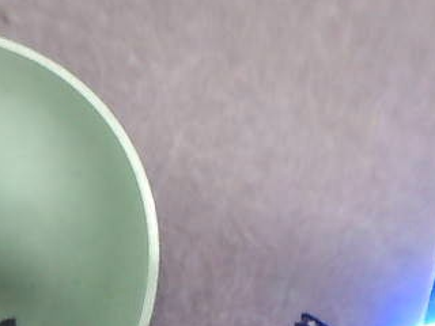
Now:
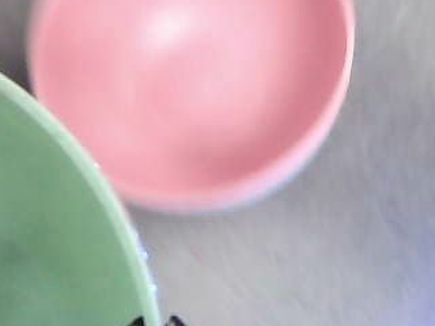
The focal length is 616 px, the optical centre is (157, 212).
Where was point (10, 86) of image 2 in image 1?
moved
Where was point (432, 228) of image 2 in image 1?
out of view
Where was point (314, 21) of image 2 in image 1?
[84, 182]
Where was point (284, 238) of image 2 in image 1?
out of view
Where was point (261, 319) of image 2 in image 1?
out of view
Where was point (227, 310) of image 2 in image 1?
out of view
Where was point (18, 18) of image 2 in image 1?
out of view
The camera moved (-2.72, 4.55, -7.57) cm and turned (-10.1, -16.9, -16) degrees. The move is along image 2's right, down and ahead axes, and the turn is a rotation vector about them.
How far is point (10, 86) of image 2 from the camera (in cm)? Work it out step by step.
Same point in image 1: it moved, so can't triangulate
Depth ~ 14.3 cm
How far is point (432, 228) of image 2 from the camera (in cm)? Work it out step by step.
Same point in image 1: out of view, so can't triangulate
Depth ~ 35.3 cm
